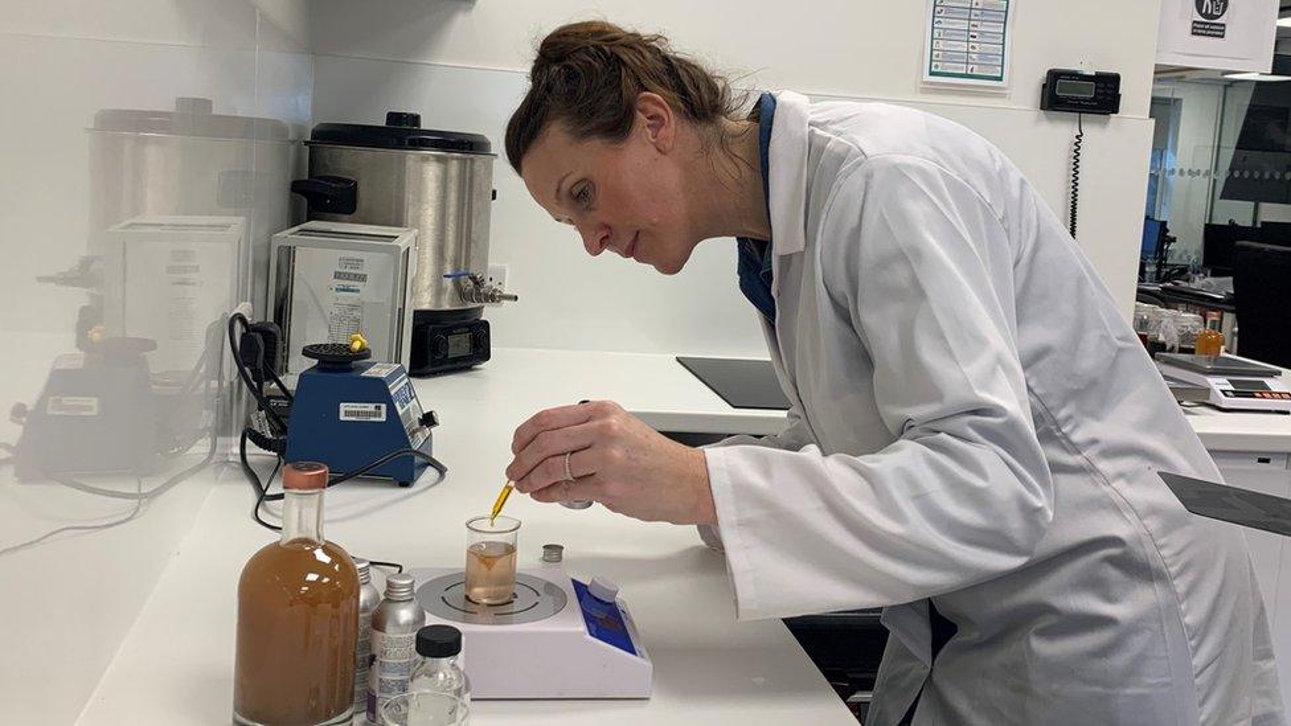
Given the black urn lid @ <400, 135> and the round metal stirrer plate, return the one farther from the camera. Answer: I think the black urn lid.
Could you figure out which of the stainless steel urn and the digital scale @ <542, 635> is farther away? Answer: The stainless steel urn, it's more distant.
which one is more distant the glass bottle with brown liquid @ <296, 619> or the point at <672, 87> Answer: The farther one is the point at <672, 87>.
Is the point at <1171, 332> nearer the camera than the point at <950, 187>, or is it the reverse? Answer: Should be the point at <950, 187>.
Quick one: depth of the point at <1, 480> in feet? No need to be exact. Answer: It's about 5 feet away.
Can you measure the glass bottle with brown liquid @ <296, 619> to the black urn lid @ <400, 135> in feet? No need to be exact. Answer: Estimated: 6 feet.
